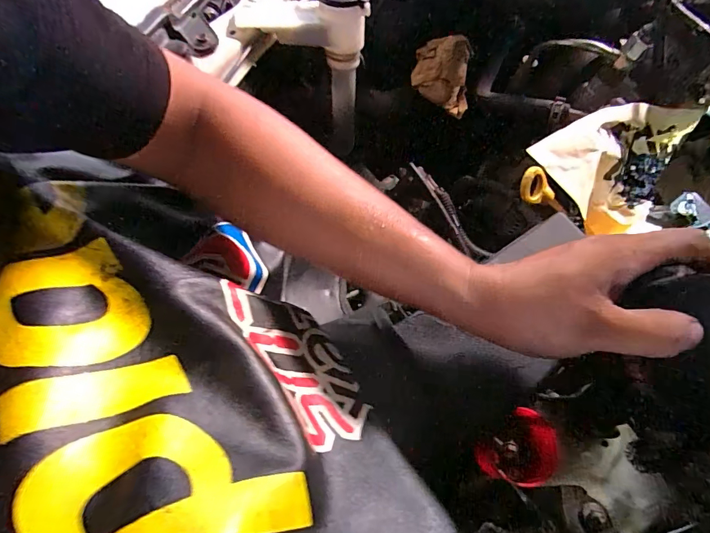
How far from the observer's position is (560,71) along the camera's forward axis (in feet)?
1.605

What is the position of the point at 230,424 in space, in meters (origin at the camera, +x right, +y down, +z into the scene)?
(-0.067, 0.086, 0.227)

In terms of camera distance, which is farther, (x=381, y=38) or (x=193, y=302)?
(x=381, y=38)

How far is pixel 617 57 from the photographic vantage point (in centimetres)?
44.1

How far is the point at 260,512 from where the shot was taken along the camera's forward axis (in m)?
0.188

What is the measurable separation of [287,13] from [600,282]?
423mm

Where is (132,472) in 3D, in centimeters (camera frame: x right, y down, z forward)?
(-10.4, 9.7, 19.9)

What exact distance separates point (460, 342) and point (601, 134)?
25.1 centimetres

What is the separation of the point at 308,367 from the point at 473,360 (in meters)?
0.130

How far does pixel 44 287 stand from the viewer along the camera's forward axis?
0.844ft

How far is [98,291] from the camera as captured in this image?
0.865 feet

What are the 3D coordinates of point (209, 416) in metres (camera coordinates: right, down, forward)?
(-0.079, 0.082, 0.229)

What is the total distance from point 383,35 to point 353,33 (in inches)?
4.96

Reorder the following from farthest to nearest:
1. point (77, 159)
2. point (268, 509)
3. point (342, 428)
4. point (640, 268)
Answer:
point (77, 159) > point (342, 428) > point (640, 268) > point (268, 509)

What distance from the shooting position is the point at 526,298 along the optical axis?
22.9cm

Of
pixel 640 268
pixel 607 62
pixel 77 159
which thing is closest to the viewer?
pixel 640 268

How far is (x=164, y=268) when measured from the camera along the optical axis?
262 millimetres

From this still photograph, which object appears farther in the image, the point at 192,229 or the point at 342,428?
the point at 192,229

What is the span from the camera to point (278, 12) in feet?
1.491

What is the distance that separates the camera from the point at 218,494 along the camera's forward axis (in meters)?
0.189

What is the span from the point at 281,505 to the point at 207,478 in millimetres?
37

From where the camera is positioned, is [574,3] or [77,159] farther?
[574,3]

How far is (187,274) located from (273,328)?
0.066 metres
